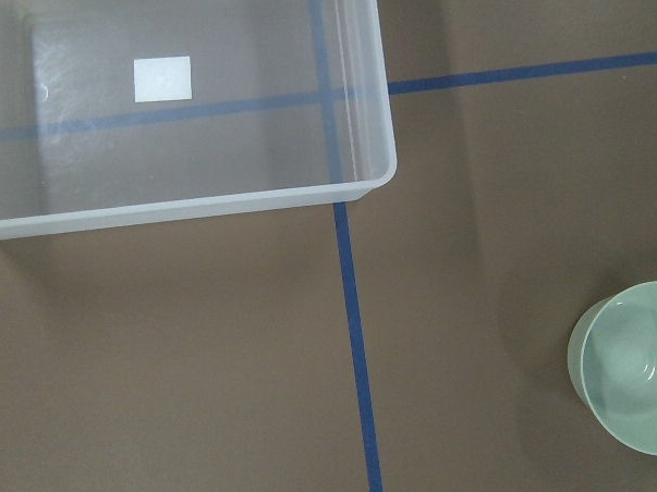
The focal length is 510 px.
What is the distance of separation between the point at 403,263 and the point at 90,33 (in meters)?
0.309

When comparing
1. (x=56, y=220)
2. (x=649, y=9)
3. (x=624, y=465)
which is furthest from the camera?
(x=649, y=9)

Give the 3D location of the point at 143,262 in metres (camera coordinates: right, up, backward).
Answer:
(-0.142, -0.013, -0.390)

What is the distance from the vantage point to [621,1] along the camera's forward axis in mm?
412

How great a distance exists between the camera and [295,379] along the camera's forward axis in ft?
1.264

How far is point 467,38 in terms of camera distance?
1.339ft

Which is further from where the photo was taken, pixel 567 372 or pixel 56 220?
pixel 567 372

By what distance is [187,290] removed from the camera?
38.9 centimetres

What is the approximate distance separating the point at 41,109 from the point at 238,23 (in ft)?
0.554

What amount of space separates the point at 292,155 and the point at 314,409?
19.7 cm

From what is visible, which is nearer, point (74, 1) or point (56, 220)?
point (56, 220)

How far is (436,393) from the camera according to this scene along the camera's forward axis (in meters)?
0.386

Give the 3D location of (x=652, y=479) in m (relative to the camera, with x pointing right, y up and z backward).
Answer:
(0.248, -0.179, -0.385)

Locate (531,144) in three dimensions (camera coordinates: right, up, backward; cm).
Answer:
(16.1, 8.1, -40.2)

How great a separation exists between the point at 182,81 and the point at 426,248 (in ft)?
0.768

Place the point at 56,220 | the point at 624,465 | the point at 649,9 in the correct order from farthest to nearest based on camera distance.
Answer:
1. the point at 649,9
2. the point at 624,465
3. the point at 56,220

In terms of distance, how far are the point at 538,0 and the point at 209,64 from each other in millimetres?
272

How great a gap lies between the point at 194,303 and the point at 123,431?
0.109 meters

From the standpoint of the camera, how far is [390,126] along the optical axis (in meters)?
0.301

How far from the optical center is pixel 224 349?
386mm

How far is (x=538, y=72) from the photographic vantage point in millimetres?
407

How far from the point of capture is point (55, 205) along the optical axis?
39.3 cm
